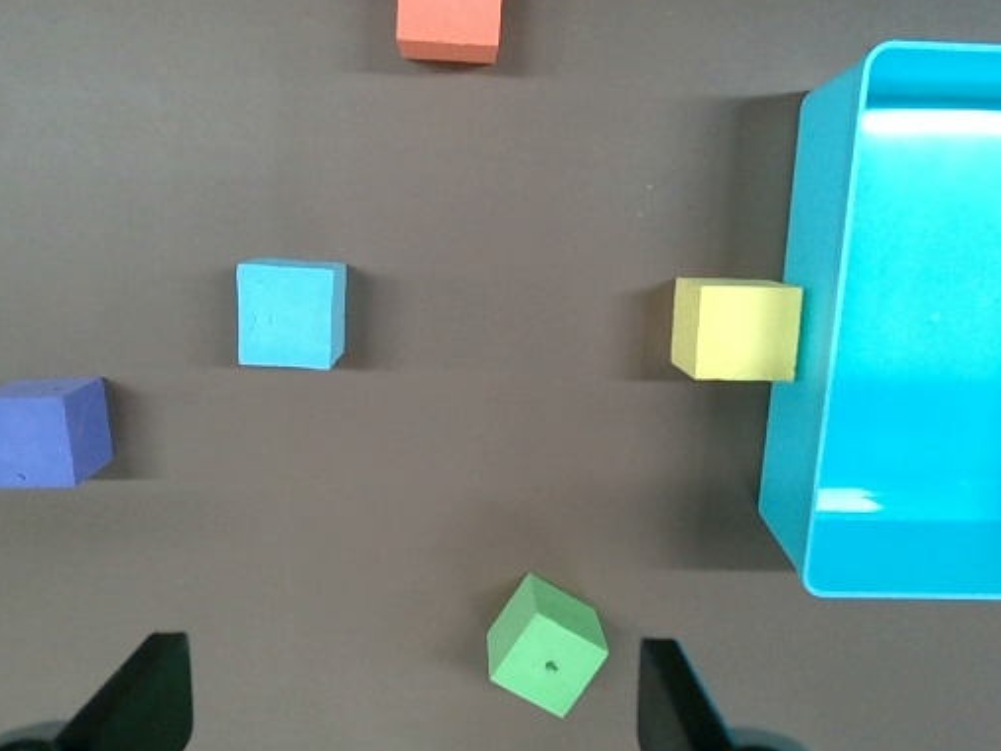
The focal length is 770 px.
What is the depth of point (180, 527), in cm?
56.6
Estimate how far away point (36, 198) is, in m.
0.513
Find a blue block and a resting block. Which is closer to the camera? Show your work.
Blue block: pixel (290, 296), depth ~ 47.0 cm
Resting block: pixel (548, 645), depth ~ 52.0 cm
Comparison: 47.0 < 52.0
Closer to the camera: blue block
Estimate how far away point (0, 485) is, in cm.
49.5
